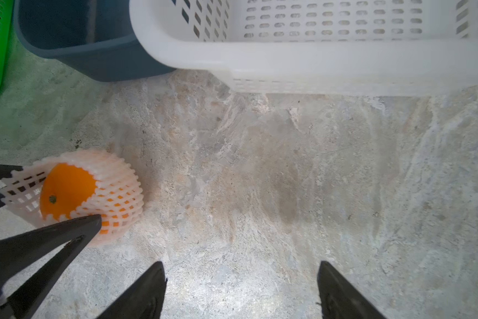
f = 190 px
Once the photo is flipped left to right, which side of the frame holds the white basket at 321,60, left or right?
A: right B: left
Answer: B
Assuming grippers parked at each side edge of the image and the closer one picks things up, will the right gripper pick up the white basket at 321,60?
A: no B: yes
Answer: B
